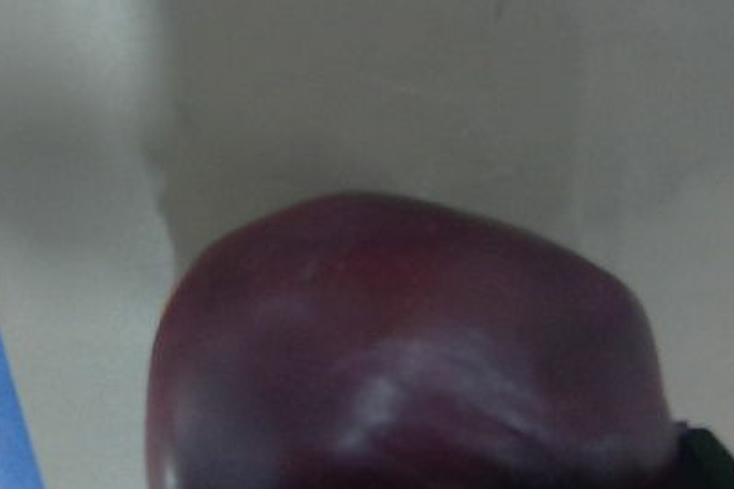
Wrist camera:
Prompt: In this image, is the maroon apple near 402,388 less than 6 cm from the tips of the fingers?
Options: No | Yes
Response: Yes

